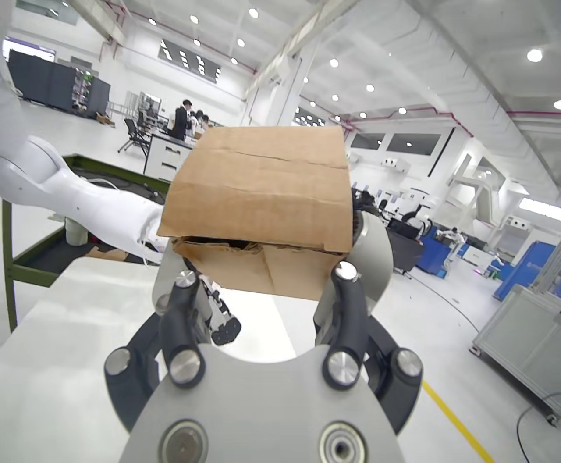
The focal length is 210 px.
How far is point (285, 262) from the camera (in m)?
0.087
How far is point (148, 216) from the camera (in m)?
0.432
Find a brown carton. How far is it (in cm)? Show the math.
Pixel: (257, 208)
Opposite edges: (163, 213), (351, 213)
Apparent span = 351 - 163 = 188 px
True span ~ 7.5 cm
Distance = focal length * true span / apparent span = 210 * 7.5 / 188 = 8.4 cm
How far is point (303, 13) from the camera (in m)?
3.899
